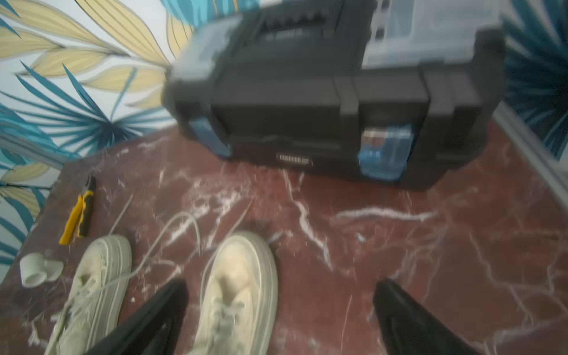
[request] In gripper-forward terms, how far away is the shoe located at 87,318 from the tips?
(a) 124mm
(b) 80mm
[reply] (a)
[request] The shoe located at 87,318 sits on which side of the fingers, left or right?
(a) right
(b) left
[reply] (b)
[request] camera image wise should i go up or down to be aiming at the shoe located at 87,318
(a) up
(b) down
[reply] (b)
